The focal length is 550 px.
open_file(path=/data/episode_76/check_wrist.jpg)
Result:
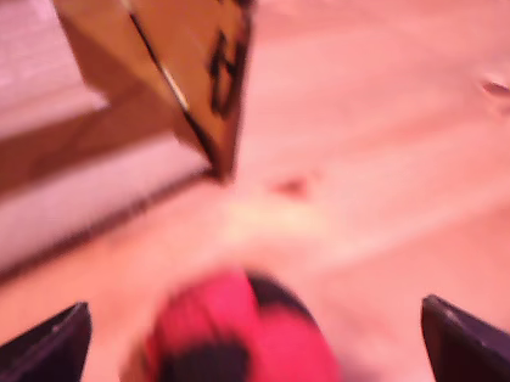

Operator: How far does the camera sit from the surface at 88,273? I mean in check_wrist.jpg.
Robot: 19.6 cm
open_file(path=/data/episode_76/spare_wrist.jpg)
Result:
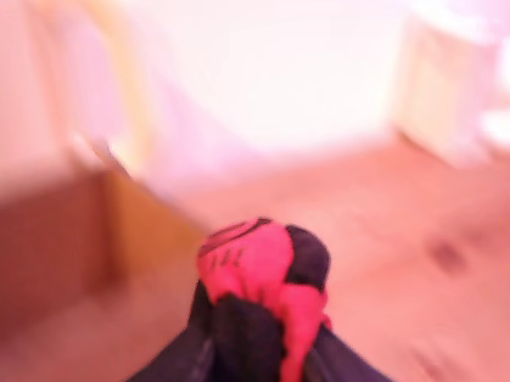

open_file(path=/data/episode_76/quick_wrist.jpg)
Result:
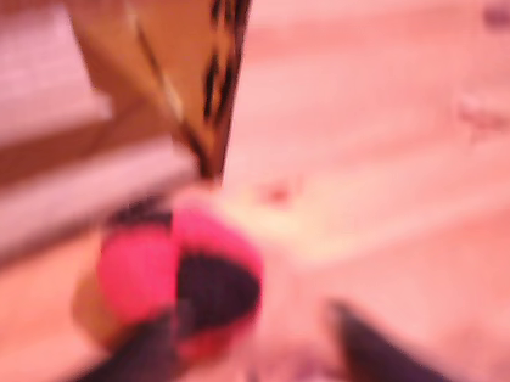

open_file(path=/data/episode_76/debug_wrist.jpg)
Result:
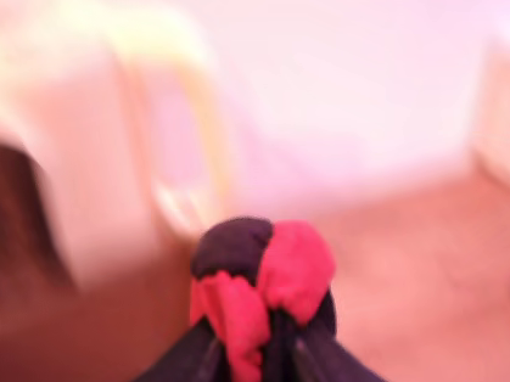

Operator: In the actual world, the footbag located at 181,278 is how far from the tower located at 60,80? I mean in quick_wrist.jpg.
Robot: 11.2 cm
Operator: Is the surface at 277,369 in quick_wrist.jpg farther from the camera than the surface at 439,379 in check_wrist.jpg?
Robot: Yes
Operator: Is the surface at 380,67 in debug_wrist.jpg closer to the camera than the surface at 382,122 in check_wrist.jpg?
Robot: No
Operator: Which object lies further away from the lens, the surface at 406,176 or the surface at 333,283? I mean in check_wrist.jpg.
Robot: The surface at 406,176
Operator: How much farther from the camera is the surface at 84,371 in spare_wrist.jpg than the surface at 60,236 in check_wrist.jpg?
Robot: 13.4 cm
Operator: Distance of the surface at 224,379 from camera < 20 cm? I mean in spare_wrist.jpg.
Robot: Yes
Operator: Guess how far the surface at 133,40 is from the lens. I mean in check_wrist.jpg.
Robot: 22.2 cm
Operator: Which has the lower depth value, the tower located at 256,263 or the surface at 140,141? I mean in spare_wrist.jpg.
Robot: The tower located at 256,263
